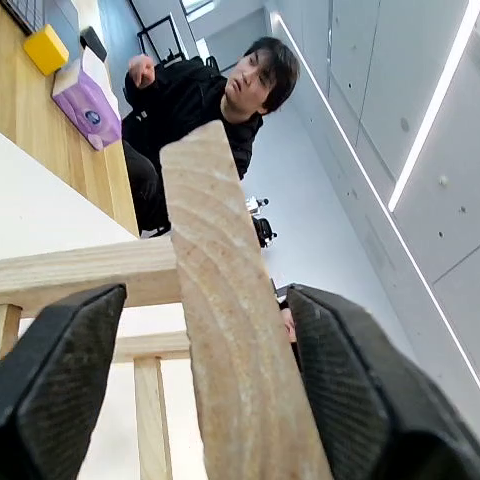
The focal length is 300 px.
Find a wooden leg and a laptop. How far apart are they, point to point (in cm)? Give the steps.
Wooden leg: pixel (150, 394), depth ≈ 21.7 cm
Laptop: pixel (32, 14), depth ≈ 54.0 cm
Offset across the image ≈ 60.1 cm
Depth offset = 54.0 − 21.7 = 32.3 cm
Total distance = √(offset across the image² + depth offset²) = √(60.1² + 32.3²) = 68.2 cm
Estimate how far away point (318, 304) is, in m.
0.080
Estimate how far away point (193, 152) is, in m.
0.110
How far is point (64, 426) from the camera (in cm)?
6.3
